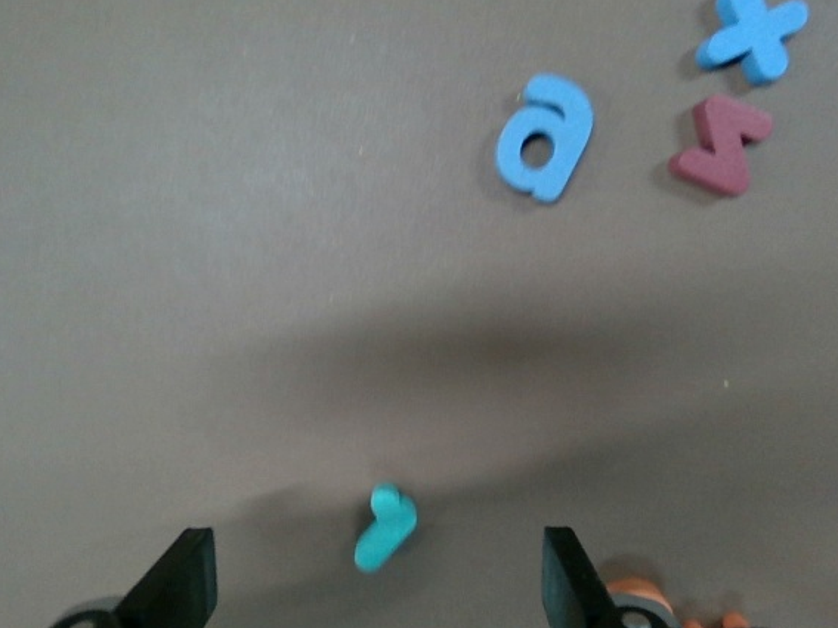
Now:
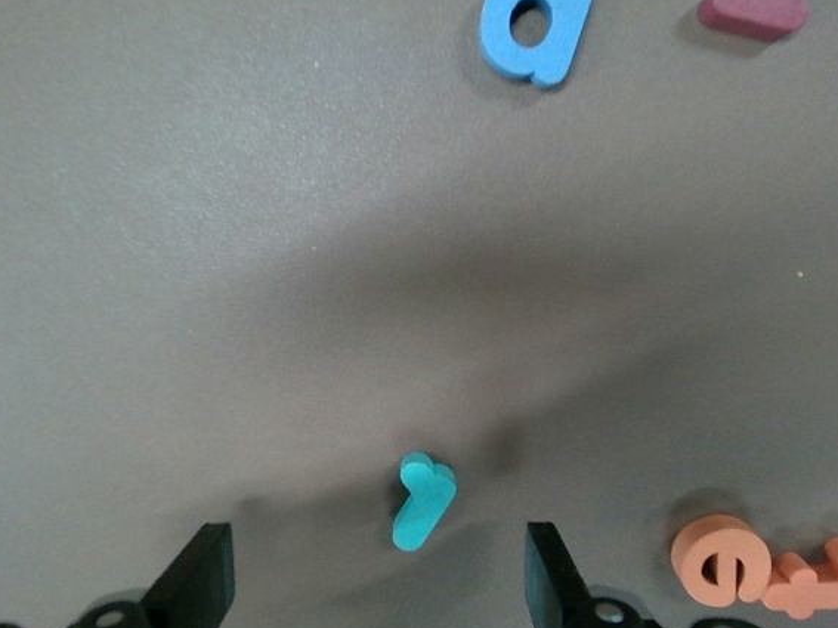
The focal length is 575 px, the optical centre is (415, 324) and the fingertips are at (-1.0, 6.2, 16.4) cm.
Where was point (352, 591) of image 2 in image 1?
[309, 603]
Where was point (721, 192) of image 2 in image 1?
[671, 307]
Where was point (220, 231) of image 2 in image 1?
[255, 268]
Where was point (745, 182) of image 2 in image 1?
[690, 302]
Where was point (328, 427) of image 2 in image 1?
[315, 450]
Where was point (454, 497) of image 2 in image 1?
[413, 528]
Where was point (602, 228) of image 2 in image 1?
[572, 320]
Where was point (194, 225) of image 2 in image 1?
[232, 260]
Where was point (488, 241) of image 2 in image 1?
[477, 316]
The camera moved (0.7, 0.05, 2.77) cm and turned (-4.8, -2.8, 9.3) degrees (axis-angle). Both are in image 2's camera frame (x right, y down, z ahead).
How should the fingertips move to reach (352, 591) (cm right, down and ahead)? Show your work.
In image 1: (309, 603)
Lens distortion: small
With the camera's turn undone = (309, 603) rotated by (4.8, 2.8, -9.3) degrees = (382, 555)
Disparity in y = 555 − 591 = -36 px
Pixels from centre = 555 − 324 = 231 px
Depth = (focal length × move down − pixels from centre × move ahead) ÷ disparity = (575 × 0.05 − 231 × 2.77) ÷ (-36) = (28.75 − 639.87) ÷ (-36) = -611.12 ÷ (-36) = 17.0 cm
Right of the camera = (x − centre x) × depth ÷ focal length = (352 − 415) × 17.0 ÷ 575 = -1.9 cm
Down from the camera = (y − centre y) × depth ÷ focal length = (591 − 324) × 17.0 ÷ 575 = 7.9 cm
Offset = (right, down, depth) − fingertips = (-1.9, 7.9, 17.0) − (-1.0, 6.2, 16.4) = (-0.9, 1.7, 0.6) cm
Is that point where the fingertips would close? maybe
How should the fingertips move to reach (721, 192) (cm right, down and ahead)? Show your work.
In image 1: (671, 307)
Lens distortion: small, but the point shifts too little to triangulate reliably
Depth by eye ≈ 14.8 cm
Right of the camera = (x − centre x) × depth ÷ focal length = (721 − 415) × 14.8 ÷ 575 = 7.9 cm
Down from the camera = (y − centre y) × depth ÷ focal length = (192 − 324) × 14.8 ÷ 575 = -3.4 cm
Offset = (right, down, depth) − fingertips = (7.9, -3.4, 14.8) − (-1.0, 6.2, 16.4) = (8.9, -9.6, -1.6) cm
Is that point where the fingertips would close? no
